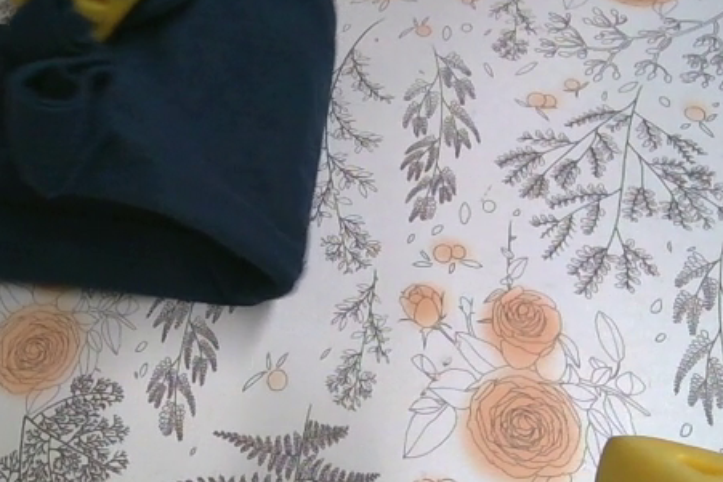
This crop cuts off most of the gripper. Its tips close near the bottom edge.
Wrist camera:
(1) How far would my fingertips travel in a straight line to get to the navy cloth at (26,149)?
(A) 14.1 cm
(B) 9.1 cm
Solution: (A) 14.1 cm
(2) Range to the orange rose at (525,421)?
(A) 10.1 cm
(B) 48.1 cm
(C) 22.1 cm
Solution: (C) 22.1 cm
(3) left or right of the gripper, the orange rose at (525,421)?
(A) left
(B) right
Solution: (B) right
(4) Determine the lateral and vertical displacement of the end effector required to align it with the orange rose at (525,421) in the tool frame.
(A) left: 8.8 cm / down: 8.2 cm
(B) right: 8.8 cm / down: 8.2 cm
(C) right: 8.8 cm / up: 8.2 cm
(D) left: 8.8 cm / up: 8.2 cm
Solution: (B) right: 8.8 cm / down: 8.2 cm
